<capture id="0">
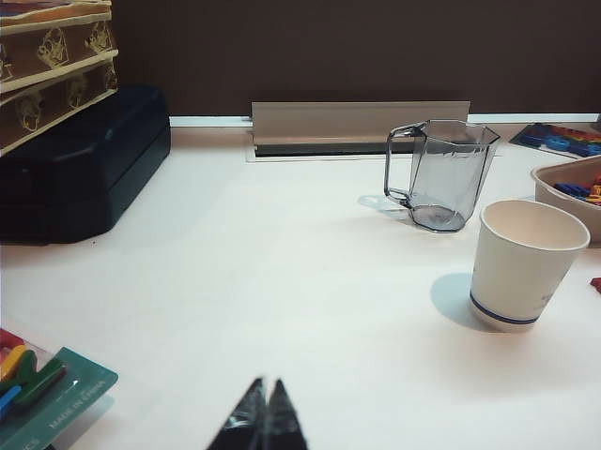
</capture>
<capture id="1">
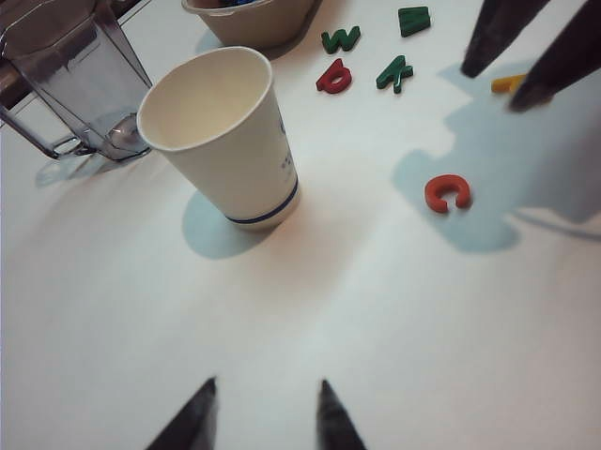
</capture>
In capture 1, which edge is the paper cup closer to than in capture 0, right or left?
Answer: Left
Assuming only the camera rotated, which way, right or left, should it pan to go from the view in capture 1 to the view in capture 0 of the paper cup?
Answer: Left
